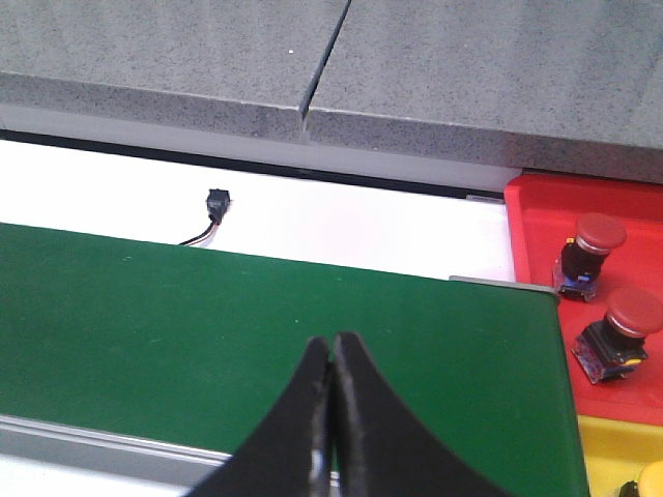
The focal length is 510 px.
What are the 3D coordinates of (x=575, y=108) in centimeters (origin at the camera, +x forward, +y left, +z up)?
(49.6, -23.8, 12.4)

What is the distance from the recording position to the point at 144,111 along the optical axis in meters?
0.525

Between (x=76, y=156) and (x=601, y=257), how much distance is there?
54.6cm

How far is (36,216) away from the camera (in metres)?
0.521

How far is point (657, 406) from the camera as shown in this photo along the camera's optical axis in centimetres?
38.3

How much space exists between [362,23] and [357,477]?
63.0 centimetres

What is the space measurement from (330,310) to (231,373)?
0.080 metres

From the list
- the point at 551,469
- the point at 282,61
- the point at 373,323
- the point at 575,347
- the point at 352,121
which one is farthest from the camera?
the point at 282,61

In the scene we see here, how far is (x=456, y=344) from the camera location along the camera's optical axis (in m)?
0.341

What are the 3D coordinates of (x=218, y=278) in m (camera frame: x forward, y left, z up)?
(0.377, 0.081, -0.031)

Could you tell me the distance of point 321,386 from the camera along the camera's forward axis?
9.0 cm

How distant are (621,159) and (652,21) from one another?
0.301 metres

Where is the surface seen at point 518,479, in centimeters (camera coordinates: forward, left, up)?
(28.3, -10.5, -13.4)

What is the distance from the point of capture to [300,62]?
55.0cm

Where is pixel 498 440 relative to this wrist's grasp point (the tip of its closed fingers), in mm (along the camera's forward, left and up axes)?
(182, -96, -86)

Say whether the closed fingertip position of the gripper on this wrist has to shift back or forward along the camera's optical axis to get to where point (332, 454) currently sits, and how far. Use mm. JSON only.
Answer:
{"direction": "back", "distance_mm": 21}

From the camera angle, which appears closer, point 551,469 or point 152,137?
point 551,469

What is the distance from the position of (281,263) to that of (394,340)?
0.339ft

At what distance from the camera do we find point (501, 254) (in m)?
0.492

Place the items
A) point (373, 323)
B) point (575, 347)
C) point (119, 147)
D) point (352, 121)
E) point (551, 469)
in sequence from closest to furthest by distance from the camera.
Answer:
point (551, 469) < point (373, 323) < point (575, 347) < point (352, 121) < point (119, 147)

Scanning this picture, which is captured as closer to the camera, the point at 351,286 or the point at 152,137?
the point at 351,286

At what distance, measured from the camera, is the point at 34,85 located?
0.529 metres

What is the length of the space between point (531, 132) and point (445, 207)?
0.371 ft

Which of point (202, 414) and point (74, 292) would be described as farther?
point (74, 292)

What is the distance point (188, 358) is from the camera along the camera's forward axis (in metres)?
0.332

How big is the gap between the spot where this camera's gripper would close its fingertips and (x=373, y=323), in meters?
0.238

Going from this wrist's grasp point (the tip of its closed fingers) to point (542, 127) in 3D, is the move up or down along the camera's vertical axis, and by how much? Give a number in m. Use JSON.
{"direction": "up", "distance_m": 0.132}
